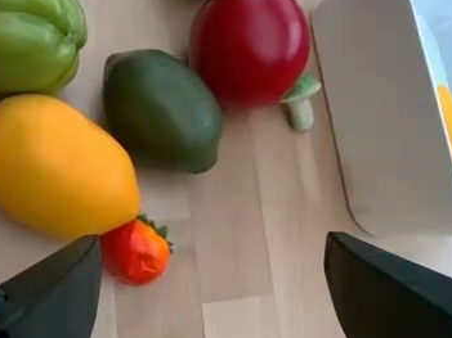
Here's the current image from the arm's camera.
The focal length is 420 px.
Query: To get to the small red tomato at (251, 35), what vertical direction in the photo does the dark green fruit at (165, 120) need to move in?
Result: up
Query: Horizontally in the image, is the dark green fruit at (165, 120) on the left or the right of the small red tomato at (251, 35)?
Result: left
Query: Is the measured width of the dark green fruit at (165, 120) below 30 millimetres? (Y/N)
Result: N
